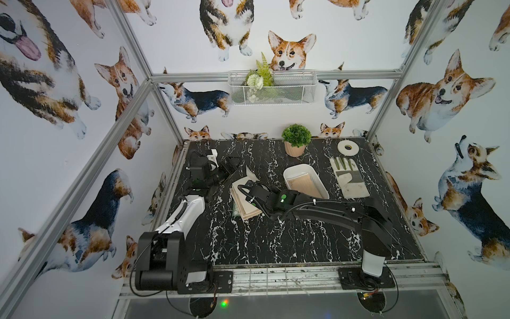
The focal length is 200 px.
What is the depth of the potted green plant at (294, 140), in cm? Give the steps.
Endpoints: (281, 133), (307, 146)
True span ≈ 15.1 cm
Span in the image = √((307 − 281)² + (146 − 133)²) = 29 px
Distance = focal length × true span / span in the image = 200 × 15.1 / 29 = 104.1 cm
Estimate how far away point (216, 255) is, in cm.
81.8
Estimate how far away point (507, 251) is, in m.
0.56
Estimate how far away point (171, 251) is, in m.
0.43
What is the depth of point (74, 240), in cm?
56.3
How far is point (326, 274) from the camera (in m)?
0.78
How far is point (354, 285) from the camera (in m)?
0.74
